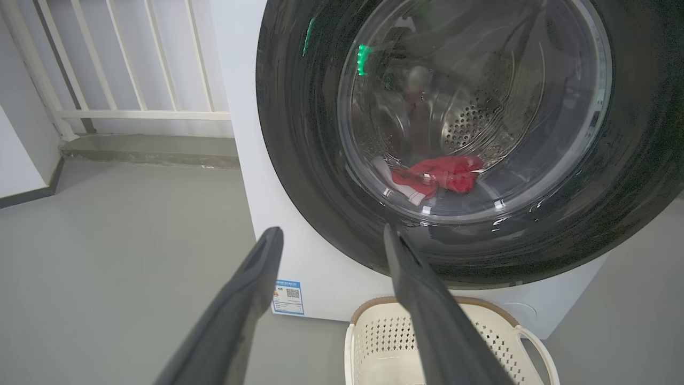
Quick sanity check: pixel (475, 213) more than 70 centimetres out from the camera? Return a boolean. False
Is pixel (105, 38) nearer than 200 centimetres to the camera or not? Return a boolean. True
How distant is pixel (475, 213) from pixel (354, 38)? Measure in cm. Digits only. 29
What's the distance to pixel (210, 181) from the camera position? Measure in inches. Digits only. 42
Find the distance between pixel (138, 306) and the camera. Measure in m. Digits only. 0.58
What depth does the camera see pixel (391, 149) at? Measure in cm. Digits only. 41
